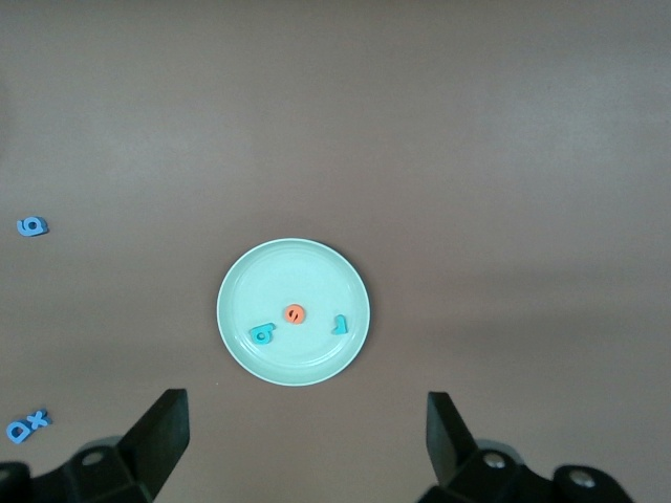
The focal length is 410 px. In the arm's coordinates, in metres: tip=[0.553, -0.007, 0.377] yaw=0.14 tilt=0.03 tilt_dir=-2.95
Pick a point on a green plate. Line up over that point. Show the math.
Green plate: at (241, 282)
Where the gripper would land: (335, 265)
Error right in the image ≈ -0.125 m
Error up in the image ≈ -0.022 m
Image right, in the arm's axes = (cos(yaw), sin(yaw)) = (cos(0.14), sin(0.14)) = (0.990, 0.140)
Image up, in the arm's axes = (-sin(yaw), cos(yaw)) = (-0.140, 0.990)
Move = error right × image right + error up × image up = -0.125 × (0.990, 0.140) + (-0.022) × (-0.140, 0.990) = (-0.121, -0.039) m
Goal = tip + move = (0.553, -0.007) + (-0.121, -0.039) = (0.432, -0.046) m
Distance to move = √((-0.121)² + (-0.039)²) = 0.127 m
Lined up before moving (within 0.02 m)? 0.127 ≥ 0.02, so no
